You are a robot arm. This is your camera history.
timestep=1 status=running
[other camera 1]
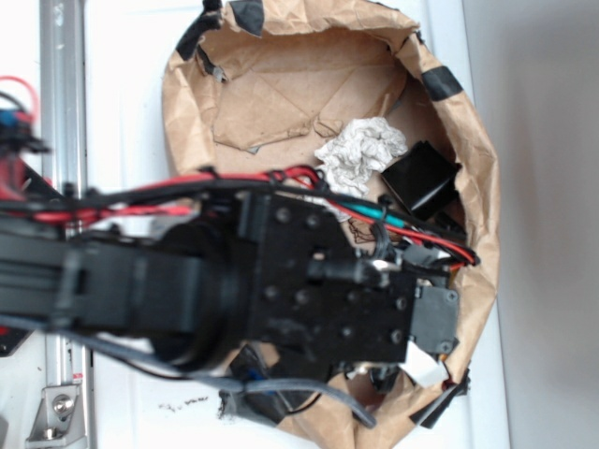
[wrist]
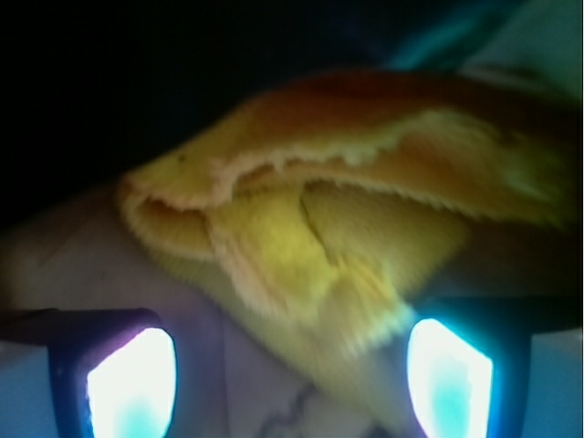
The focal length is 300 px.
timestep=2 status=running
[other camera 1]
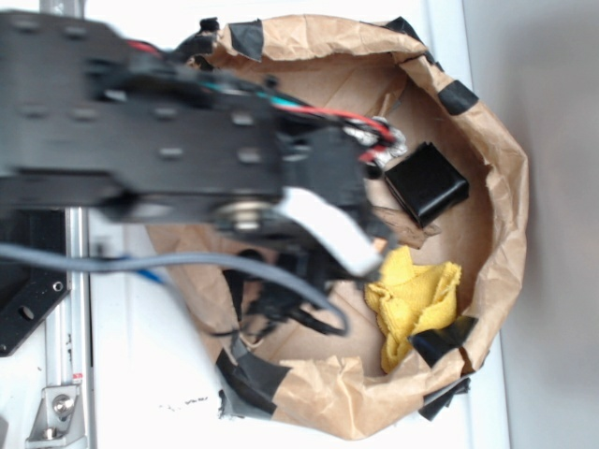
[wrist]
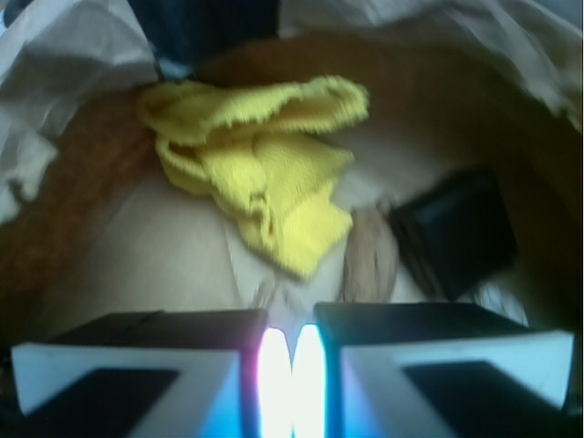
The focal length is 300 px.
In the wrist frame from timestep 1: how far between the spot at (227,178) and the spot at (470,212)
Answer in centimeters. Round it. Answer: The distance is about 7 centimeters.
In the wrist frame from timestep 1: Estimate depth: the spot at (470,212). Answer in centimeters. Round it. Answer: Roughly 8 centimeters from the viewpoint.
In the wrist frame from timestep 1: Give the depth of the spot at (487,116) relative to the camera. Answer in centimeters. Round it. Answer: 8 centimeters from the camera.
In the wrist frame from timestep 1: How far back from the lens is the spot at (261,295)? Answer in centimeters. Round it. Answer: The depth is 8 centimeters.
